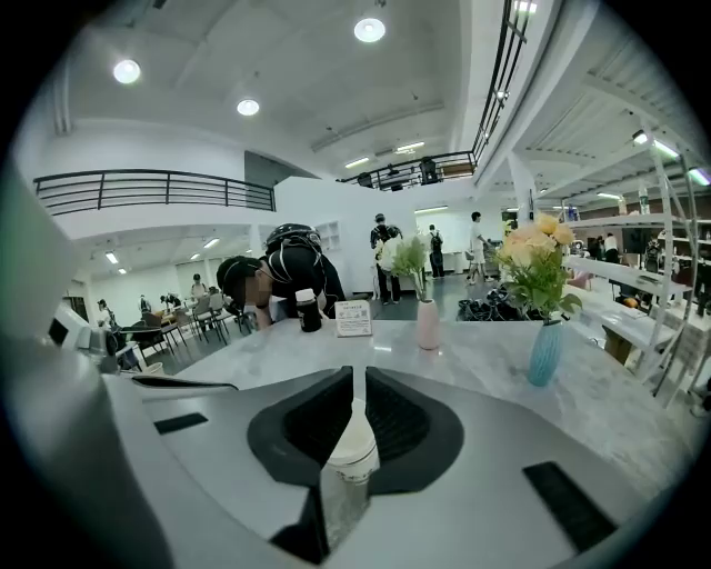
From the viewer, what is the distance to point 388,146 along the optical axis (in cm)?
469.4

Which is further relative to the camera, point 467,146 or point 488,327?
point 467,146

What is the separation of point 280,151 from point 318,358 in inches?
246.95

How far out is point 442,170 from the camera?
12.632 ft

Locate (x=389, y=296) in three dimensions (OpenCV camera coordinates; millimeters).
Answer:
(590, 187, 3255)

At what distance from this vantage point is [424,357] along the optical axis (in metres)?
0.372

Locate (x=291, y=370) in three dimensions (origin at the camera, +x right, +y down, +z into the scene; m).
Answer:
(-0.174, 0.215, 0.387)

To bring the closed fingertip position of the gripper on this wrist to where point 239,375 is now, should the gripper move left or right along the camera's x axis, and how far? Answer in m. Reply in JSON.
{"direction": "left", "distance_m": 0.320}

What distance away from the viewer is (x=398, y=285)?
10.163ft

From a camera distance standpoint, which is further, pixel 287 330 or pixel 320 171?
pixel 320 171

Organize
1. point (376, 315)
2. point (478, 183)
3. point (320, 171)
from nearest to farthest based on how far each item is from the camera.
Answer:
point (376, 315), point (478, 183), point (320, 171)

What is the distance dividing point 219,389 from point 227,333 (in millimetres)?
3254

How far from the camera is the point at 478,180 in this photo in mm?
3243

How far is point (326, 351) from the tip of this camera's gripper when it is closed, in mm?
394

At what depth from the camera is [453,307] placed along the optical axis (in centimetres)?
246.5

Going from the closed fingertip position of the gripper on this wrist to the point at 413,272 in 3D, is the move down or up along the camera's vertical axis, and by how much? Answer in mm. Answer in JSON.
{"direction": "up", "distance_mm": 86}

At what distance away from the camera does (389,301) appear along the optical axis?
126.62 inches

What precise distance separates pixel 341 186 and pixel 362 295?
253.4 cm

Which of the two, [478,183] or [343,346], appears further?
[478,183]

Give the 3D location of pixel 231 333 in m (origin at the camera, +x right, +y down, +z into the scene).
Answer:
(-2.407, 0.891, 2.651)

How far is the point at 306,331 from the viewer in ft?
2.022

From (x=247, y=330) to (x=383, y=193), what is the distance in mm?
3810

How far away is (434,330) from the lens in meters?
0.387

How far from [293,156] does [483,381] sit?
6.740m

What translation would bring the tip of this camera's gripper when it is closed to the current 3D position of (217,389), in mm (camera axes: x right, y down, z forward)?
(-347, 203, 196)

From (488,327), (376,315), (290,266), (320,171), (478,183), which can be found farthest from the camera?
(320,171)

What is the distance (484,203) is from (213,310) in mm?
6890
